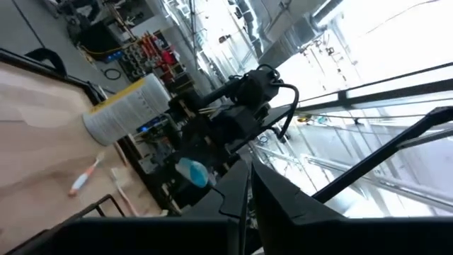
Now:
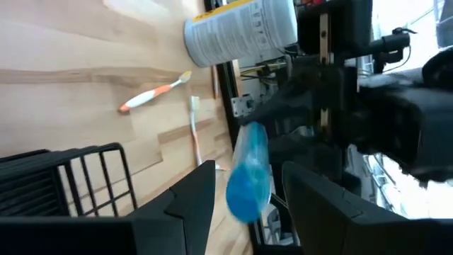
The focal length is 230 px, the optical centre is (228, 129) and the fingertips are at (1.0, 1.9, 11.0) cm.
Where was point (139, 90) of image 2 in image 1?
[75, 176]
